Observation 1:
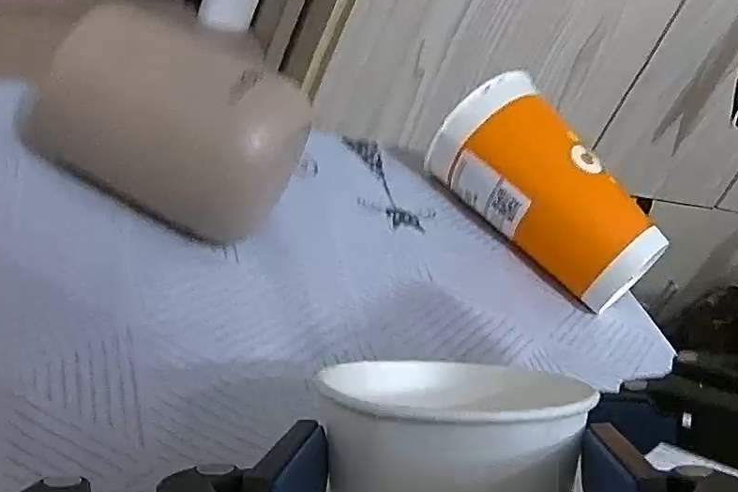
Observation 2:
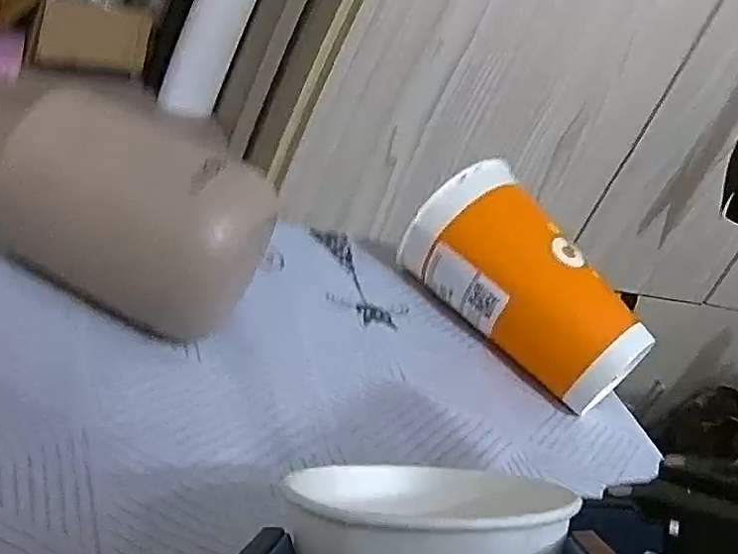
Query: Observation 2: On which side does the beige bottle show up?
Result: left
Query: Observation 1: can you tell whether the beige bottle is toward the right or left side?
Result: left
